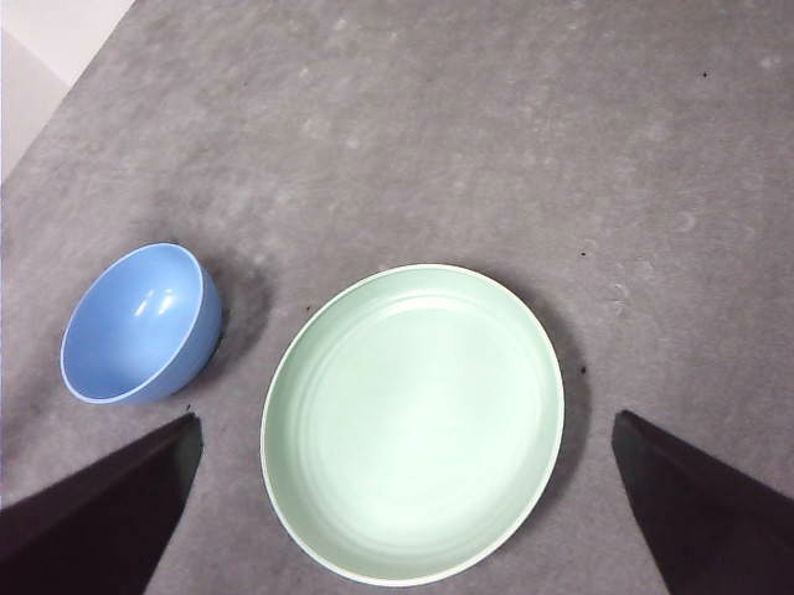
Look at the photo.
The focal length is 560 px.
> Set the gripper width for the bowl: how wide is it?
(1) 0.200 meters
(2) 0.130 meters
(3) 0.307 meters
(2)
> What depth does the camera see the plate at?
(1) 0.169 meters
(2) 0.359 meters
(2)
> What depth would a depth sensor at the camera report for the bowl?
(1) 0.776 meters
(2) 0.487 meters
(2)
